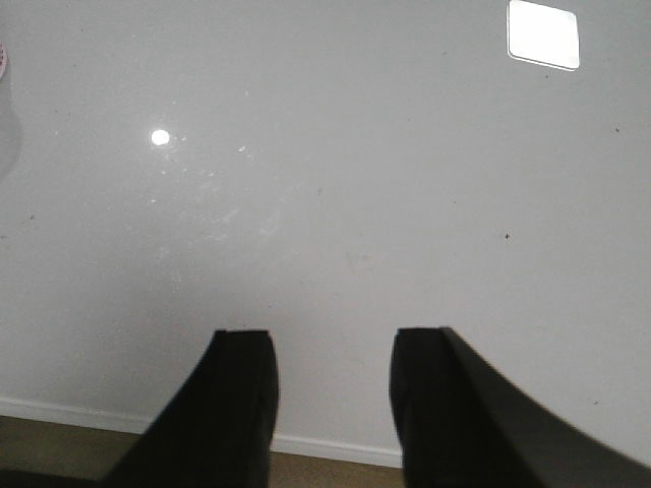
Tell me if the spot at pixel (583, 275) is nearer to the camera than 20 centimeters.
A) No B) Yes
A
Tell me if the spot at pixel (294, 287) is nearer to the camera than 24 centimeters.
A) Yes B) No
B
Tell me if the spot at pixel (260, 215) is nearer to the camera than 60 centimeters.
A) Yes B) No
A
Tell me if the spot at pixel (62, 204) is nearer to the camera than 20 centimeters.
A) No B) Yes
A
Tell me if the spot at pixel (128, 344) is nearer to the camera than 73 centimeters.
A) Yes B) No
A
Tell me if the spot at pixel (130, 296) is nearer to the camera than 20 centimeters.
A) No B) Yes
A
